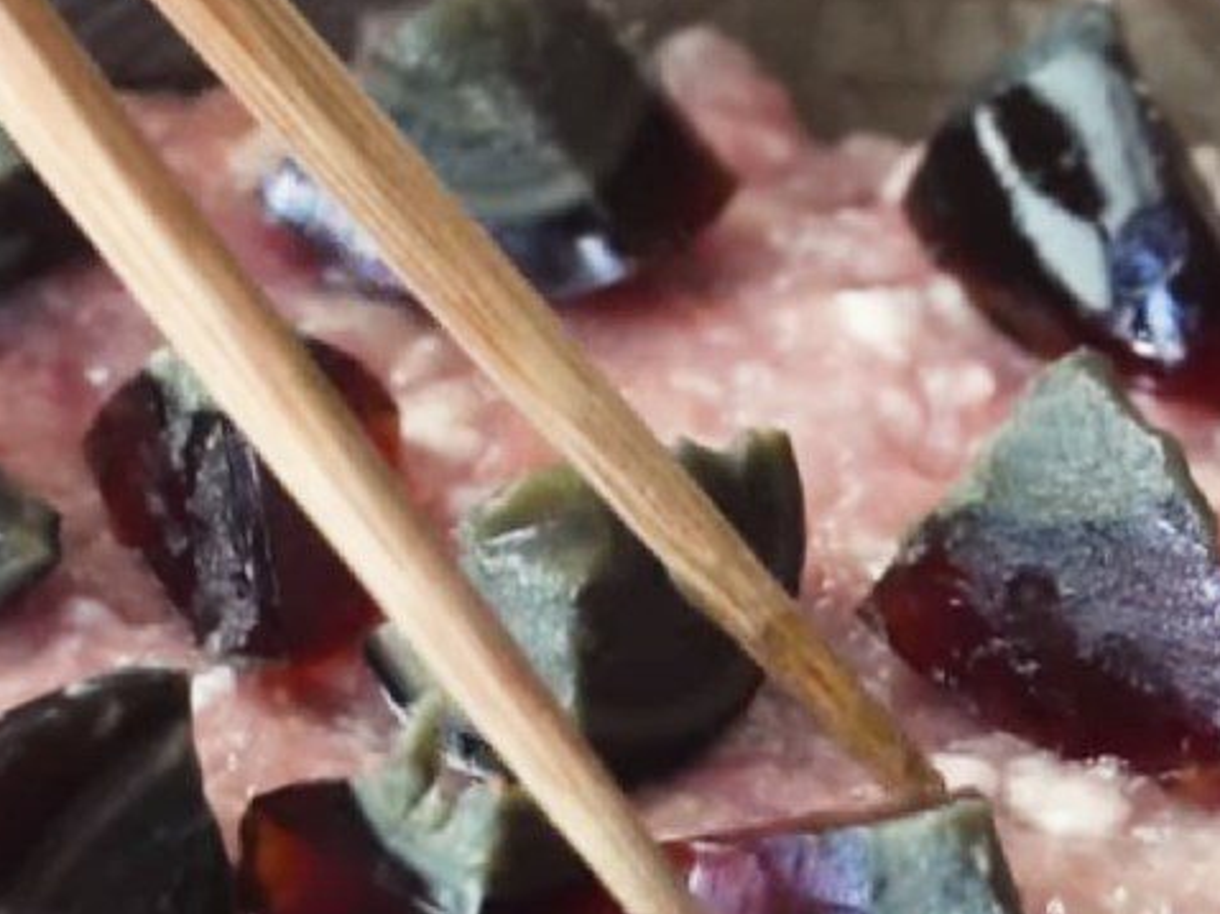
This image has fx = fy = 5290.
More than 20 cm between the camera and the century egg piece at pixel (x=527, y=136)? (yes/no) Yes
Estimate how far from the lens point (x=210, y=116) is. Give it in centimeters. 37.8 cm
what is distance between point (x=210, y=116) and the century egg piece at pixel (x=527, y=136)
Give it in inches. 1.0 in
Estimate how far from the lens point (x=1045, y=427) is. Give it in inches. 13.0 in
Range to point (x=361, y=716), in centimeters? 32.9 cm
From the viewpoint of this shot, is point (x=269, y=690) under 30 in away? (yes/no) Yes
